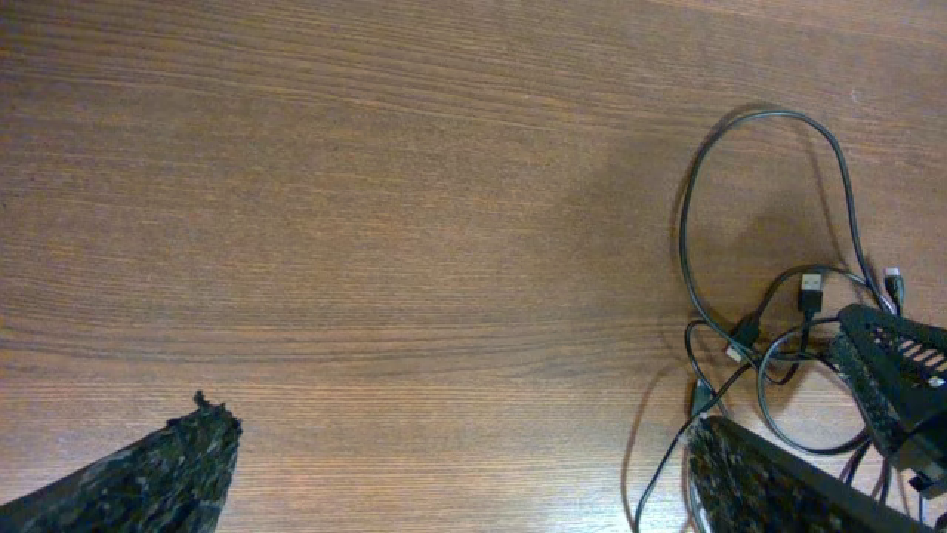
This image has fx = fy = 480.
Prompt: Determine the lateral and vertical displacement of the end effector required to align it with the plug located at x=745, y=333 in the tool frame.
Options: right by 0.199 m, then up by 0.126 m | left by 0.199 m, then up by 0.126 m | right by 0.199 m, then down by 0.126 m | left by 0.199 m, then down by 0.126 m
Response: right by 0.199 m, then down by 0.126 m

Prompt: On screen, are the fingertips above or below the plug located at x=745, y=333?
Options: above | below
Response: below

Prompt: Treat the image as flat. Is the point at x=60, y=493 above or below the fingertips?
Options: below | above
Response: below

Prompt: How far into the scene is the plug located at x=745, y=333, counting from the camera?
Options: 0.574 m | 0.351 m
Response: 0.351 m

